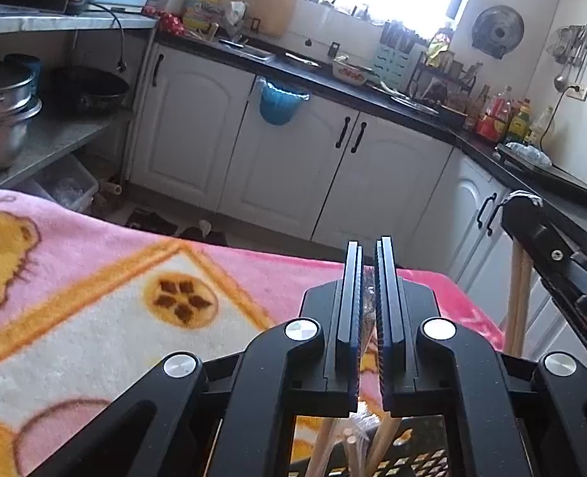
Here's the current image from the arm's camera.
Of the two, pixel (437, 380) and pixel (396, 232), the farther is pixel (396, 232).
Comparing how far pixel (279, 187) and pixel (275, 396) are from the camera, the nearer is pixel (275, 396).
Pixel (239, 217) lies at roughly 1.6 m from the camera.
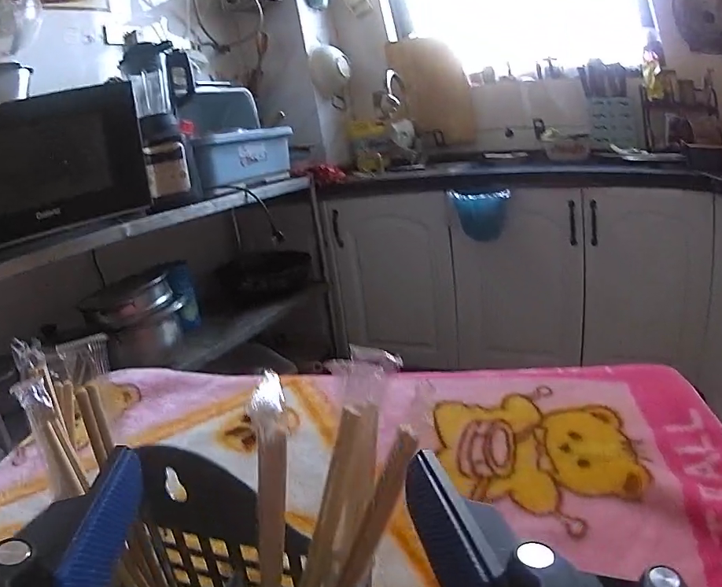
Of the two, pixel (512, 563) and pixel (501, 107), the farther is pixel (501, 107).
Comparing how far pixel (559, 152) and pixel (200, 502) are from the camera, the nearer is pixel (200, 502).
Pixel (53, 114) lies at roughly 0.7 m from the camera.
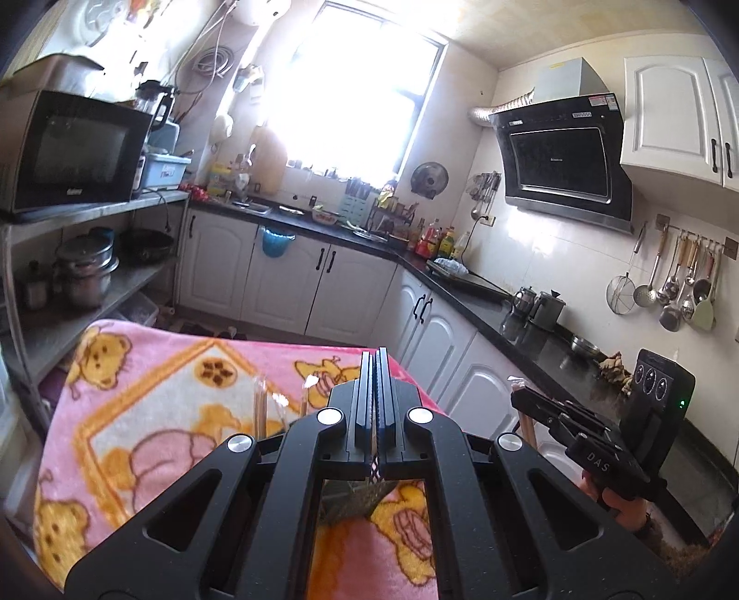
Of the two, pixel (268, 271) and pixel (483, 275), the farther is pixel (483, 275).
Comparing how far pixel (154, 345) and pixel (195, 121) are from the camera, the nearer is pixel (154, 345).
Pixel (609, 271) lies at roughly 0.9 m from the camera.
